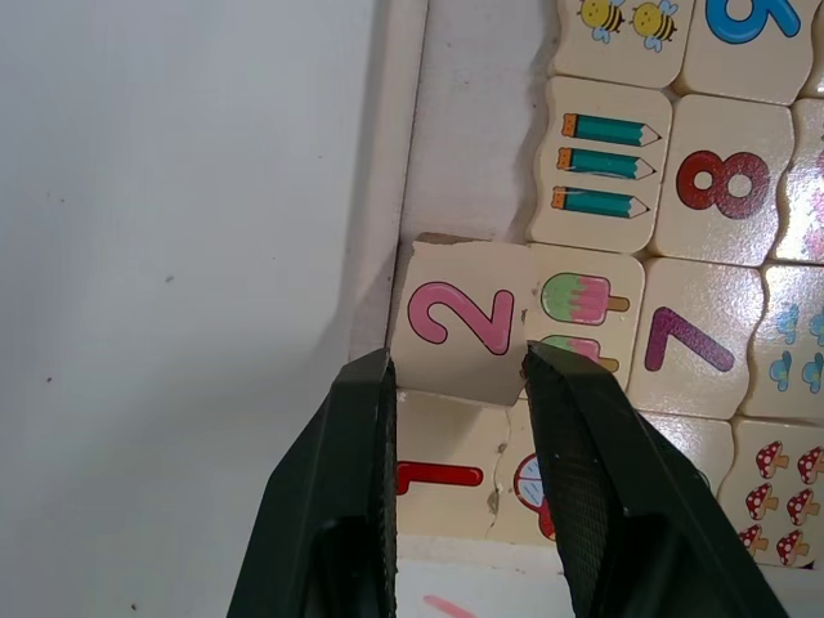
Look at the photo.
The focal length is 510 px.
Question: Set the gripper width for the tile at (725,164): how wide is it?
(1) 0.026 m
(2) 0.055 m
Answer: (1) 0.026 m

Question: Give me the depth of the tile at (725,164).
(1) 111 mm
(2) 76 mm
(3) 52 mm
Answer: (1) 111 mm

